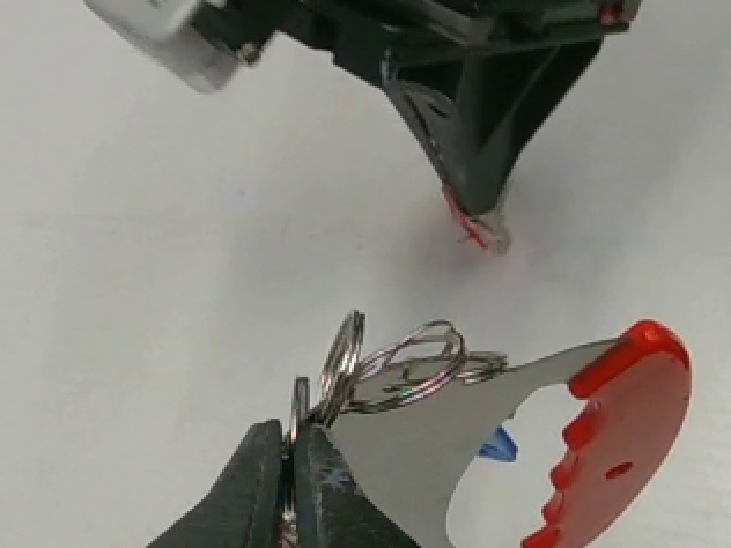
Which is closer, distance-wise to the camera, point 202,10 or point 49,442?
point 202,10

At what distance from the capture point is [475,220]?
13.93 inches

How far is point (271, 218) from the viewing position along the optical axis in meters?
0.440

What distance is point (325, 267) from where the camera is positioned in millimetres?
414

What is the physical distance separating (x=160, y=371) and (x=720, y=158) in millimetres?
258

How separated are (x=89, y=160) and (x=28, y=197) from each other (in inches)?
1.78

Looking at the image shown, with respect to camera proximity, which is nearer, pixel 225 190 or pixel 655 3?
pixel 655 3

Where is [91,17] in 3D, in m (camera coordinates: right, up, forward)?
(-0.174, 0.162, 0.574)

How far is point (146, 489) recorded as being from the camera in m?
0.399

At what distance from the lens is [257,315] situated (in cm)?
41.7

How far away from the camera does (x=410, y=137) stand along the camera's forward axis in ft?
1.400

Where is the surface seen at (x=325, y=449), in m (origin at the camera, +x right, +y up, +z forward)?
(-0.006, -0.025, 0.128)

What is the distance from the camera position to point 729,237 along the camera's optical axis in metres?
0.345

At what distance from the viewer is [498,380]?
0.555 feet

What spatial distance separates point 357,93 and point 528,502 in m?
0.220

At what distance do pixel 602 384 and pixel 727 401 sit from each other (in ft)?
0.539

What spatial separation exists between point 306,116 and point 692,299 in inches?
8.28

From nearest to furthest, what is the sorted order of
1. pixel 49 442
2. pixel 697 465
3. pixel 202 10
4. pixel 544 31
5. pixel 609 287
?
pixel 202 10 → pixel 544 31 → pixel 697 465 → pixel 609 287 → pixel 49 442

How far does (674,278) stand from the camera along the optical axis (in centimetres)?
34.6

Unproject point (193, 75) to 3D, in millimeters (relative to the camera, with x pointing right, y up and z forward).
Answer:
(-42, 48, 220)

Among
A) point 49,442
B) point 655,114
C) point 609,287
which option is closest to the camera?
point 609,287

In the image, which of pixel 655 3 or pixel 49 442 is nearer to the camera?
pixel 655 3

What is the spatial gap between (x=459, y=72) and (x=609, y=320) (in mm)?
129
